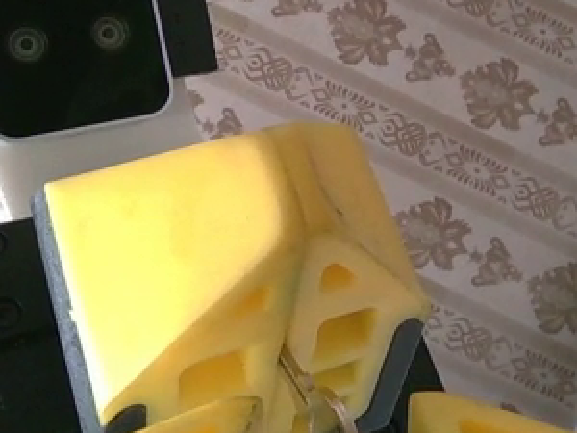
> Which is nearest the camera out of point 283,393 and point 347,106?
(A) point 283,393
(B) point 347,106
A
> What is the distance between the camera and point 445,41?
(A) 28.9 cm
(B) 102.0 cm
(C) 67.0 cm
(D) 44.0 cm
C
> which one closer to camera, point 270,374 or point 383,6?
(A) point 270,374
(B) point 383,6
A
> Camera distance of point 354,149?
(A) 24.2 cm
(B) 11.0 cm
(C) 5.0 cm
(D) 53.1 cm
B
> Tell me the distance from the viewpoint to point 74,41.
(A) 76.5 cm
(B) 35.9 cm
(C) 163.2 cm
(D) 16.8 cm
D
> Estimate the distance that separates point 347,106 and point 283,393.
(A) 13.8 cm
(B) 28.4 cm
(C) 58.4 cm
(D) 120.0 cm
C
